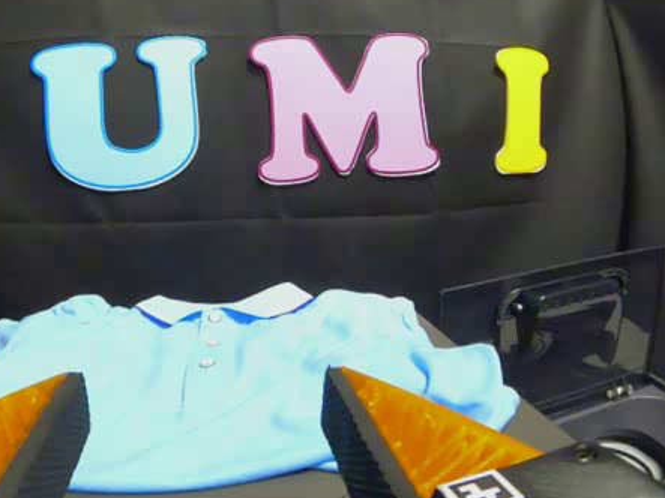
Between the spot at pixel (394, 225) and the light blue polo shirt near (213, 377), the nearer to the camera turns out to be the light blue polo shirt near (213, 377).
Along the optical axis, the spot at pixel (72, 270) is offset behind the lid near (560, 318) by 11.3 inches.
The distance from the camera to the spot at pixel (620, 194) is 43.4 inches.
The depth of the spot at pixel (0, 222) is 31.2 inches.
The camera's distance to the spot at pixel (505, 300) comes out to 21.3 inches.
